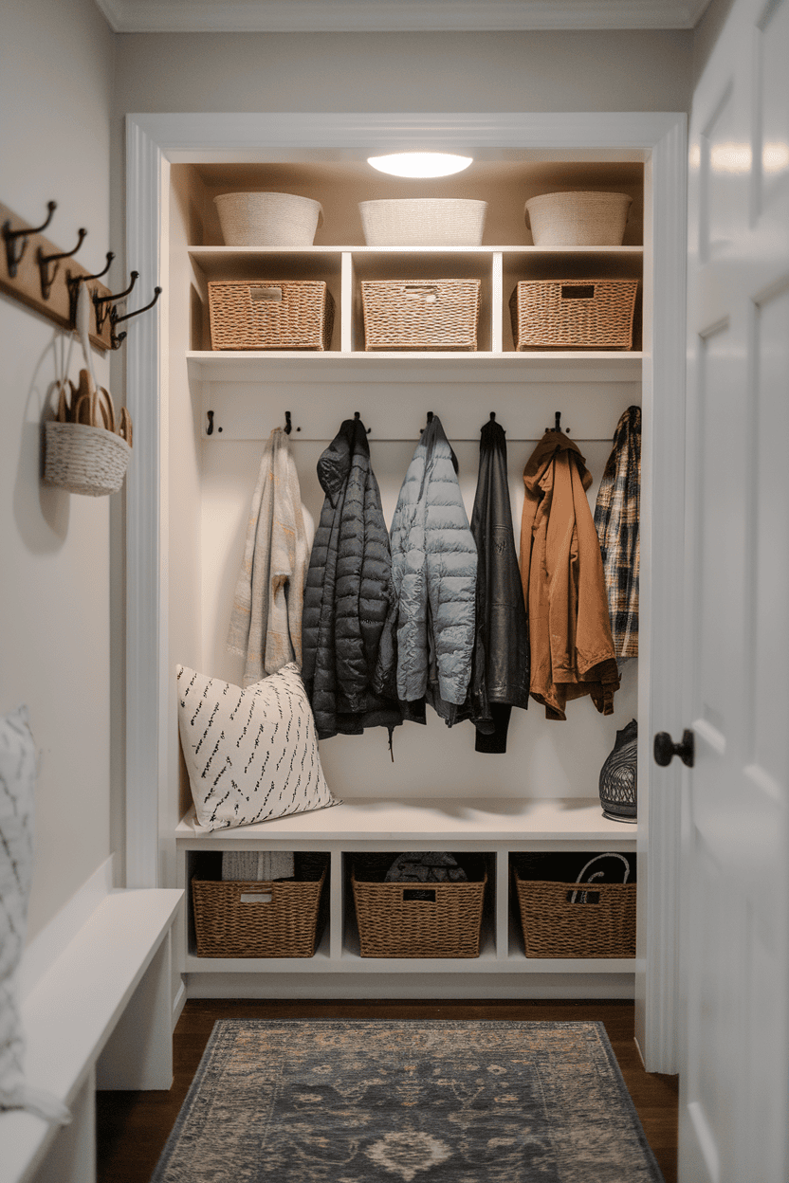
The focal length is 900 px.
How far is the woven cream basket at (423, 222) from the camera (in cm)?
266.0
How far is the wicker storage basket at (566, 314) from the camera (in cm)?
271.1
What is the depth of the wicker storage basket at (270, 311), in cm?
272.1
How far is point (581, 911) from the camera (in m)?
2.652
